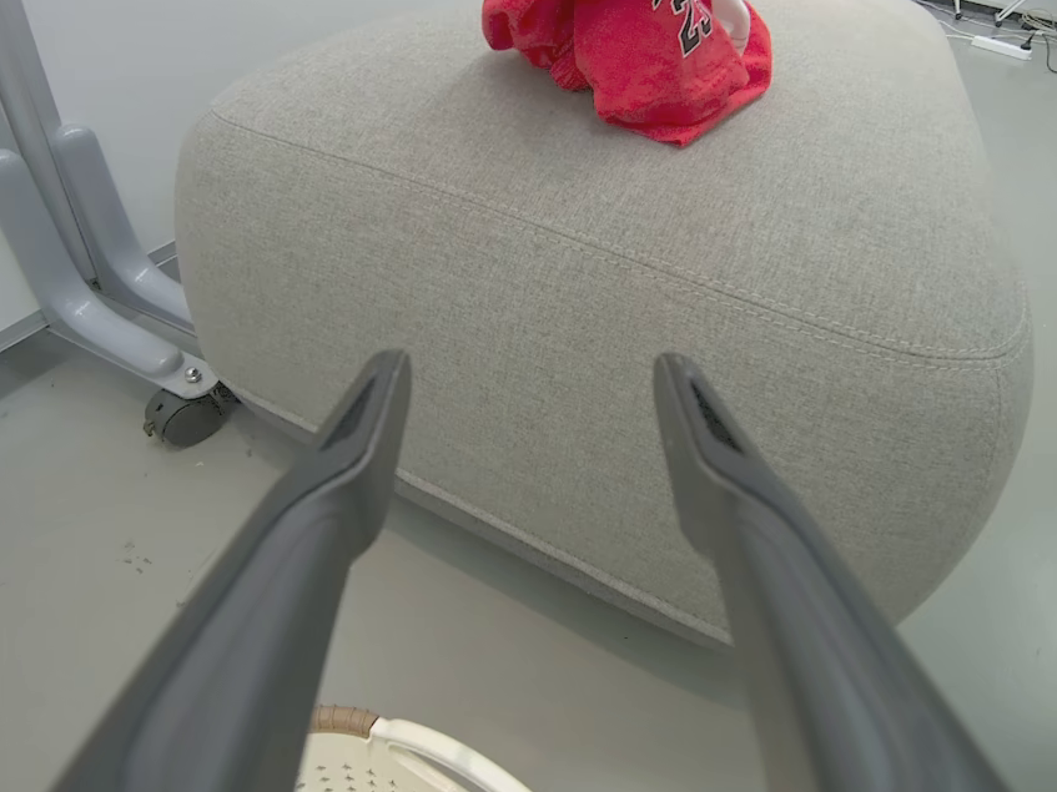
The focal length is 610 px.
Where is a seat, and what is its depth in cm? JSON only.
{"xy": [589, 258], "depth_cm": 30.8}
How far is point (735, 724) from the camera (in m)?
0.443
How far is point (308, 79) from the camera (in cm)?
40.0
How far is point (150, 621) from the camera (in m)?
0.450
